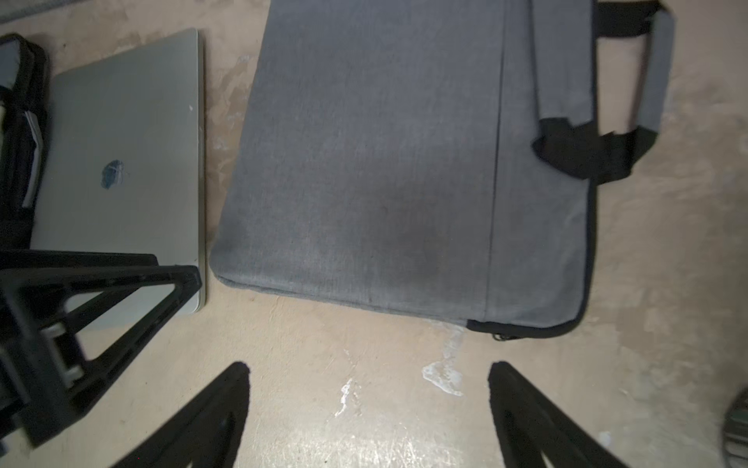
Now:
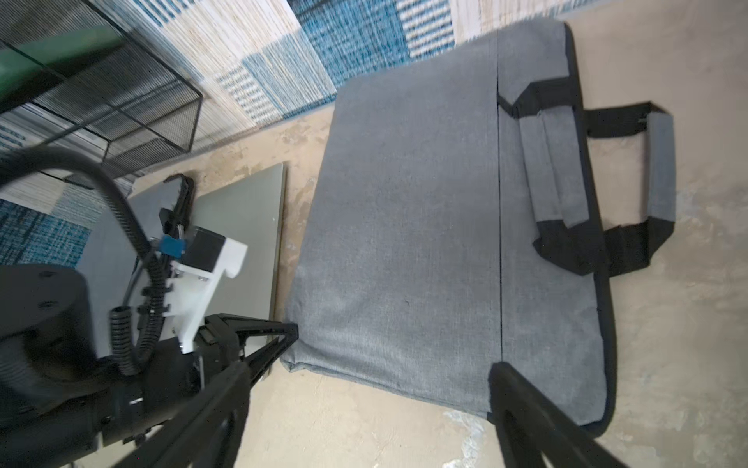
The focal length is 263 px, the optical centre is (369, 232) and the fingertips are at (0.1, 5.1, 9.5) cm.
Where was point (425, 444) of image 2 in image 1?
[403, 352]
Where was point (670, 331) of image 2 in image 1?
[638, 222]
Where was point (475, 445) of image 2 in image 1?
[455, 345]
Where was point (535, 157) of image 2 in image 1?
[547, 42]
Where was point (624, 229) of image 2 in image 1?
[615, 136]
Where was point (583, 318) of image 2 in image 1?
[573, 224]
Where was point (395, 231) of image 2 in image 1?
[370, 122]
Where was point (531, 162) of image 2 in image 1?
[542, 47]
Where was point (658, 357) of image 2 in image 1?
[626, 246]
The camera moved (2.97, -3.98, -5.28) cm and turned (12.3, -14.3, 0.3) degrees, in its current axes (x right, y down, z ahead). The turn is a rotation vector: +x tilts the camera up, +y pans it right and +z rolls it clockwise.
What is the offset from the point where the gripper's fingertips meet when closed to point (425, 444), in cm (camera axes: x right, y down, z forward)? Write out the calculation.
Same point in image 1: (403, 352)
Lens distortion: small
With the camera's turn undone = (403, 352) rotated by (-12.3, 14.3, -0.3) degrees = (485, 442)
Disparity in x = 485 - 425 = 60 px
Pixels from centre = 485 - 369 = 116 px
Depth = (focal length × move right - pixels from centre × move ahead) / disparity = (263 × 2.97 - 116 × (-5.28)) / 60 = (781.11 - (-612.48)) / 60 = 1393.59 / 60 = 23.2 cm
Right of the camera ≈ 5.0 cm
Down from the camera ≈ 17.5 cm
From the fingertips = (right, down, depth) - fingertips = (5.0, 17.5, 23.2) - (0.1, 5.1, 9.5) = (4.9, 12.4, 13.7) cm
Would closing now pinch that exact spot? no
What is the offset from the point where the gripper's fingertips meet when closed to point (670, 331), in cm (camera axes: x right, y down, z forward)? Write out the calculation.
Same point in image 1: (638, 222)
Lens distortion: small
With the camera's turn undone = (638, 222) rotated by (-12.3, 14.3, -0.3) degrees = (831, 285)
Disparity in x = 831 - 670 = 161 px
Pixels from centre = 831 - 369 = 462 px
Depth = (focal length × move right - pixels from centre × move ahead) / disparity = (263 × 2.97 - 462 × (-5.28)) / 161 = (781.11 - (-2439.36)) / 161 = 3220.47 / 161 = 20.0 cm
Right of the camera ≈ 23.1 cm
Down from the camera ≈ 7.1 cm
From the fingertips = (right, down, depth) - fingertips = (23.1, 7.1, 20.0) - (0.1, 5.1, 9.5) = (23.0, 2.0, 10.5) cm
Would closing now pinch that exact spot? no
